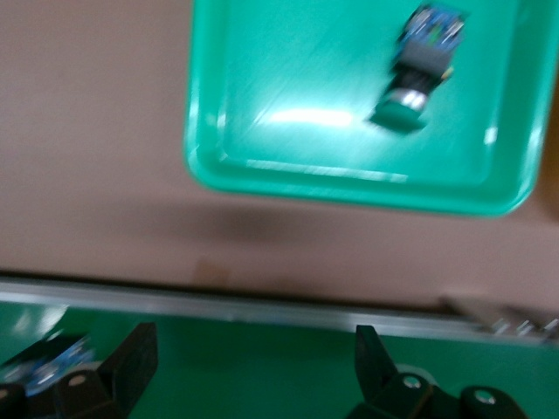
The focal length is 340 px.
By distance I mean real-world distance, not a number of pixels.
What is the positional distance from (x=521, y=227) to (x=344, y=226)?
0.139m

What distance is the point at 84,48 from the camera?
0.864 feet

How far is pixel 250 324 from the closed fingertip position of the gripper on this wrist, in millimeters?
48

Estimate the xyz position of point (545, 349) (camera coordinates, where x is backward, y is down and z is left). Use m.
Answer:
(-0.203, 0.084, -0.160)

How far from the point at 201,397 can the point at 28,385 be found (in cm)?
11.2

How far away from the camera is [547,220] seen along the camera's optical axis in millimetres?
264

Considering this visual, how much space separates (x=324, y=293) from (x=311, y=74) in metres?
0.174

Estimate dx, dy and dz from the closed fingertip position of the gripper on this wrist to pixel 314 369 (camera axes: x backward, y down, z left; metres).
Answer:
(-0.047, 0.040, -0.031)

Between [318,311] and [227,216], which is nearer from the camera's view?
[318,311]

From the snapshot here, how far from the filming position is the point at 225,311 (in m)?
0.214

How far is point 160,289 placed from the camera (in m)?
0.282

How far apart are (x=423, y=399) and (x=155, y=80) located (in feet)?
0.881

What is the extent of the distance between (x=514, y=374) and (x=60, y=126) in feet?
1.214

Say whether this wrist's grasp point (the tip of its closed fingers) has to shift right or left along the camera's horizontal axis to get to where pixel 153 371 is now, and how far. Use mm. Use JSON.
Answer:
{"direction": "left", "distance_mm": 45}

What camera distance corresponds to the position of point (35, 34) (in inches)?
10.39

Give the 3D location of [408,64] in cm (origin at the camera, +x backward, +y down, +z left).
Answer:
(-23.2, -10.2, -8.8)

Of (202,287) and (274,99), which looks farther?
(202,287)

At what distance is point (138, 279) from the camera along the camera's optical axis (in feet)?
0.930

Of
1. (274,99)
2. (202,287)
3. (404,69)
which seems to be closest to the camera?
(404,69)

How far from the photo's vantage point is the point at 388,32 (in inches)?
9.98

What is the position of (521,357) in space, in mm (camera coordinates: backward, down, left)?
(-205, 90, -146)

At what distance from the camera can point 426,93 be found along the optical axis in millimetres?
232

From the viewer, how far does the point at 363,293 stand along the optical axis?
0.277 metres

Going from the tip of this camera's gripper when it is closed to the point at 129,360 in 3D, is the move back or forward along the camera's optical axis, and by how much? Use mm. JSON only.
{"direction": "back", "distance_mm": 41}

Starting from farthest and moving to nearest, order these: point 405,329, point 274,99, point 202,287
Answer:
point 202,287 > point 274,99 > point 405,329

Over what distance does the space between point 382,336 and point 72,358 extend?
19.9cm

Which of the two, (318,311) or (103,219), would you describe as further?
(103,219)
